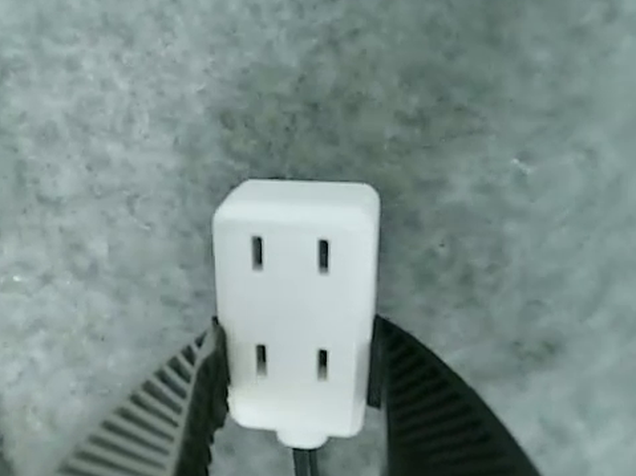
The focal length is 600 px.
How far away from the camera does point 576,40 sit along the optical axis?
0.392ft

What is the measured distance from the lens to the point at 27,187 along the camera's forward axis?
12.9 cm

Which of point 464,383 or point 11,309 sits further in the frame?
point 11,309

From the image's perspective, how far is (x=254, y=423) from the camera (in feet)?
0.393

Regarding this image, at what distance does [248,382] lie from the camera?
0.381 feet

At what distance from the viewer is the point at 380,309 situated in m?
0.139

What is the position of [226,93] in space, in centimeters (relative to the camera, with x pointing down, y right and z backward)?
(-3.0, -1.9, -12.3)

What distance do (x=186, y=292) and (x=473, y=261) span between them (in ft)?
0.213

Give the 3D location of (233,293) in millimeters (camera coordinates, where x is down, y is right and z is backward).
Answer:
(10, -16, -109)

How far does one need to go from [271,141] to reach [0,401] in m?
0.095

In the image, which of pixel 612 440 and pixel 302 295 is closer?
pixel 302 295

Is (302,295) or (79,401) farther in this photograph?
(79,401)

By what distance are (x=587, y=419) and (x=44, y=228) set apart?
13.5 centimetres

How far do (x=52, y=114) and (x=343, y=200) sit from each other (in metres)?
0.066

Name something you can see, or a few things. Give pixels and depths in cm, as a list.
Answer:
- grey felt counter (539, 114): 12.4 cm
- white outlet socket (296, 309): 10.9 cm

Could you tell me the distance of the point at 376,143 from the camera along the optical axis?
126 millimetres

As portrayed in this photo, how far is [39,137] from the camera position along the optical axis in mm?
125

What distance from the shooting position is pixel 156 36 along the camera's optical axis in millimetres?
119
